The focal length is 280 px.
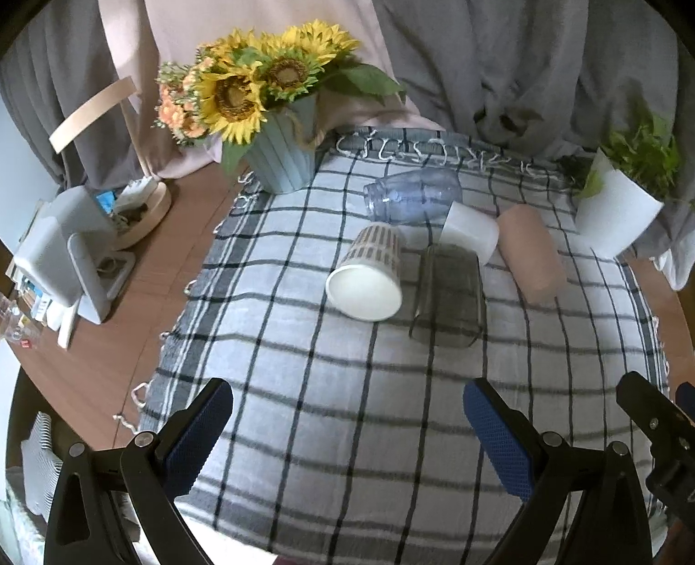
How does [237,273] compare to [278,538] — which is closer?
[278,538]

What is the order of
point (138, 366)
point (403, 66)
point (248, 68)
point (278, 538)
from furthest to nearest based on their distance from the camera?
1. point (403, 66)
2. point (138, 366)
3. point (248, 68)
4. point (278, 538)

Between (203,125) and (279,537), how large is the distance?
440mm

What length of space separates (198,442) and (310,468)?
187 millimetres

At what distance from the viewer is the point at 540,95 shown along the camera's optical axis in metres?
0.29

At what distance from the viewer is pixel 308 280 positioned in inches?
13.37

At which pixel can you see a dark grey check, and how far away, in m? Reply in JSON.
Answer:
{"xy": [351, 425], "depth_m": 0.240}

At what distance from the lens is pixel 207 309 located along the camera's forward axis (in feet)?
1.07

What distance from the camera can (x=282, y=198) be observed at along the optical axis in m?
0.44

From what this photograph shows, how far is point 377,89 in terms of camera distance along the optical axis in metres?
0.35

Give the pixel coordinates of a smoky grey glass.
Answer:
(447, 296)

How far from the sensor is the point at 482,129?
428 mm

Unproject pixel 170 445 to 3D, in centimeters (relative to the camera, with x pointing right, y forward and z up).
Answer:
(-5.2, 5.9, -4.6)

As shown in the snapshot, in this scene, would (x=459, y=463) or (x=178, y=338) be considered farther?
(x=178, y=338)

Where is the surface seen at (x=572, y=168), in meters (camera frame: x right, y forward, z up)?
(0.448, 0.393, 0.238)

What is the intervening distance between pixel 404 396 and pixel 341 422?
0.07 m

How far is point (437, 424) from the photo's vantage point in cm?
23.3

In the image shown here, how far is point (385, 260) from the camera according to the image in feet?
0.88

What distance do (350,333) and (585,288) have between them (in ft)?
1.14

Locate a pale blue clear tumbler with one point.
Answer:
(413, 195)
